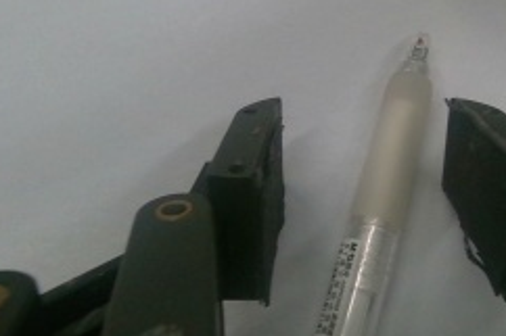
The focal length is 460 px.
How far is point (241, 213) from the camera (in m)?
0.071
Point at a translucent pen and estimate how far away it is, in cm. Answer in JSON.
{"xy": [364, 259], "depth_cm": 9.9}
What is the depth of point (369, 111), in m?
0.119
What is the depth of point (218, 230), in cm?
7.1
